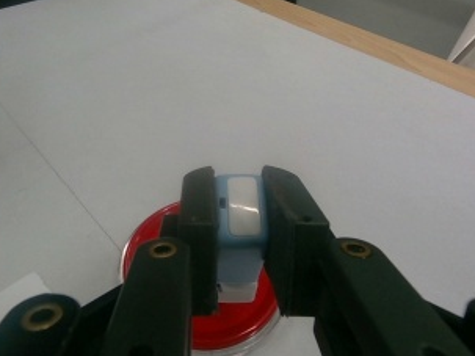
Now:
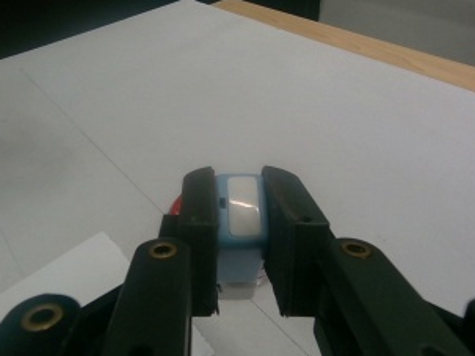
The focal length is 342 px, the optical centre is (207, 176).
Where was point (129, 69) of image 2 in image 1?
[85, 50]
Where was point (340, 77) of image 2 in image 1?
[333, 74]
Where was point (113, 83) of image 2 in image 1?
[64, 67]
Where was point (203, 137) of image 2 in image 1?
[171, 142]
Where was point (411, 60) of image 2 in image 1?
[405, 58]
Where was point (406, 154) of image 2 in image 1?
[411, 174]
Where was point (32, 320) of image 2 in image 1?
on the gripper
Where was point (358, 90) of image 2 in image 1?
[353, 91]
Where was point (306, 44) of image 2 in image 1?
[293, 33]
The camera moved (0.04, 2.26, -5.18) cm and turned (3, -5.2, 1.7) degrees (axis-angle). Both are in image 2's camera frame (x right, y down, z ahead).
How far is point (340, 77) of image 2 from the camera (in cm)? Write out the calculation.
In image 1: (333, 74)
Lens distortion: small
Corrected for the turn = (333, 74) rotated by (-3, 5.2, -1.7) degrees = (364, 86)
Shift in x = 364 - 340 = 24 px
Pixels from centre = 364 - 207 = 157 px
Depth = (focal length * move right - pixels from centre * move ahead) / shift = (342 * 0.04 - 157 * (-5.18)) / 24 = (13.68 - (-813.26)) / 24 = 826.94 / 24 = 34.5 cm
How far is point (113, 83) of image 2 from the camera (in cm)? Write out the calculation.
In image 1: (64, 67)
Lens distortion: small
Corrected for the turn = (64, 67) rotated by (-3, 5.2, -1.7) degrees = (98, 93)
Shift in x = 98 - 113 = -15 px
Pixels from centre = 98 - 207 = -109 px
Depth = (focal length * move right - pixels from centre * move ahead) / shift = (342 * 0.04 - (-109) * (-5.18)) / (-15) = (13.68 - 564.62) / (-15) = -550.94 / (-15) = 36.7 cm
